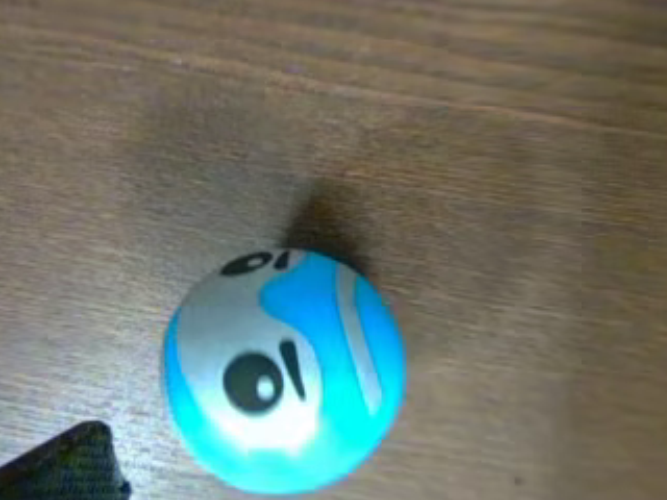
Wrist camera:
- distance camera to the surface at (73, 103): 21.5 centimeters.
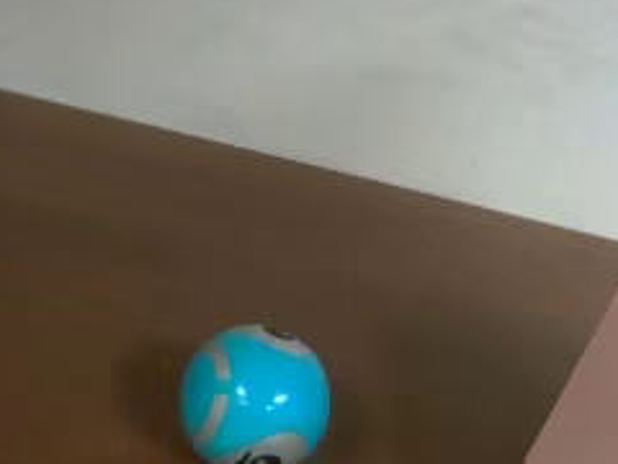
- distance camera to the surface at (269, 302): 45.3 centimeters.
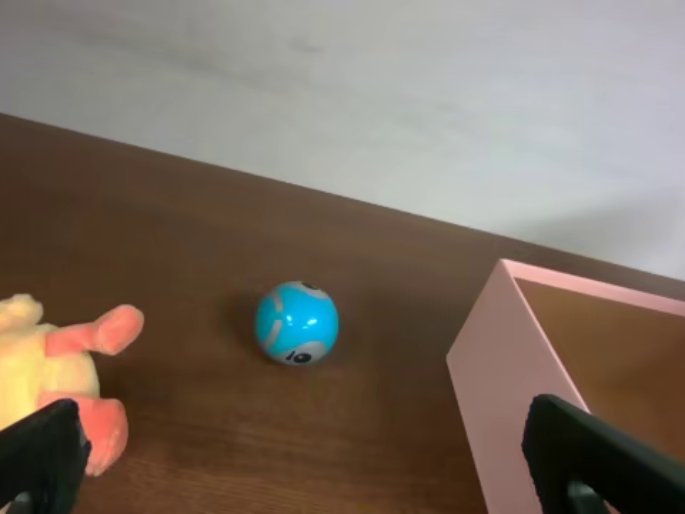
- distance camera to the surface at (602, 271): 65.0 centimeters.
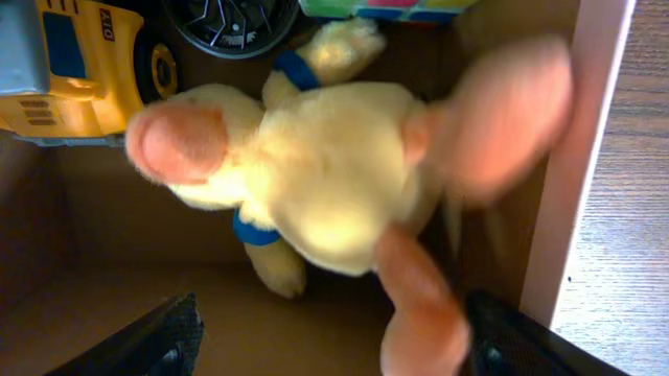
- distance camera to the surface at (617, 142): 16.7 centimeters.
